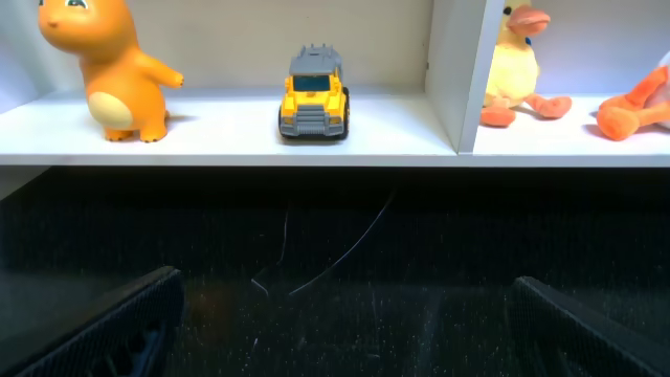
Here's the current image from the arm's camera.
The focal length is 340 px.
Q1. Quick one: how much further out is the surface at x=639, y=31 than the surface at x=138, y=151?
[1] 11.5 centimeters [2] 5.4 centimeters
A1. [2]

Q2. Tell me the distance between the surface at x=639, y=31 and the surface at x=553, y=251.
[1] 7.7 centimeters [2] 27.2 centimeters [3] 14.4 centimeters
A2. [2]

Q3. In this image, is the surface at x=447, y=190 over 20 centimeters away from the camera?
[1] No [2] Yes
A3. [2]

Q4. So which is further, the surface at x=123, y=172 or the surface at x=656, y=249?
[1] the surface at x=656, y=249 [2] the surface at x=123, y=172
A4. [2]

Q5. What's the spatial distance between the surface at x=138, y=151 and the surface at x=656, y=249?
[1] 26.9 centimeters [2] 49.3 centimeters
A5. [2]

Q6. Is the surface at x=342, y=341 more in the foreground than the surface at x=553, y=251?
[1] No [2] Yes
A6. [2]

